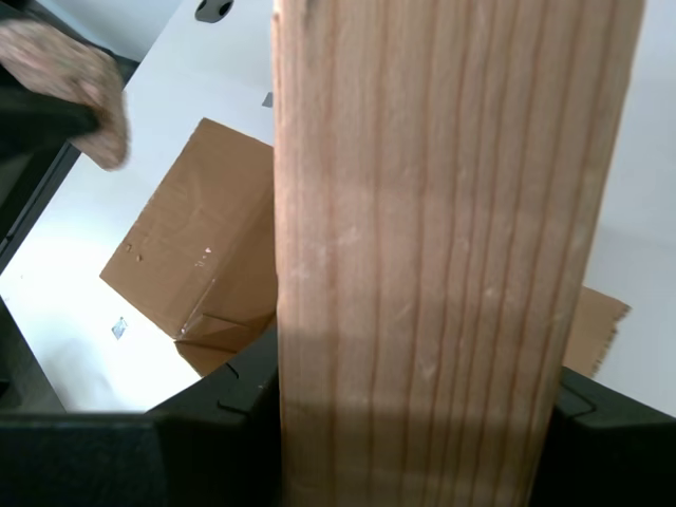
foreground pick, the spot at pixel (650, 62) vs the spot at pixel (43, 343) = the spot at pixel (650, 62)
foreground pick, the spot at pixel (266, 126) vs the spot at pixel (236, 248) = the spot at pixel (236, 248)
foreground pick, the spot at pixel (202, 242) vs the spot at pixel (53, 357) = the spot at pixel (202, 242)
